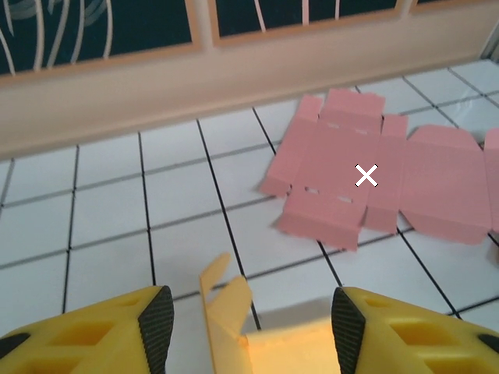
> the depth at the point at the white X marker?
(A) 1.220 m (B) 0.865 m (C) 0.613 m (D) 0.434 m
(D) 0.434 m
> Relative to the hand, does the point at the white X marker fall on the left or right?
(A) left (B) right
(B) right
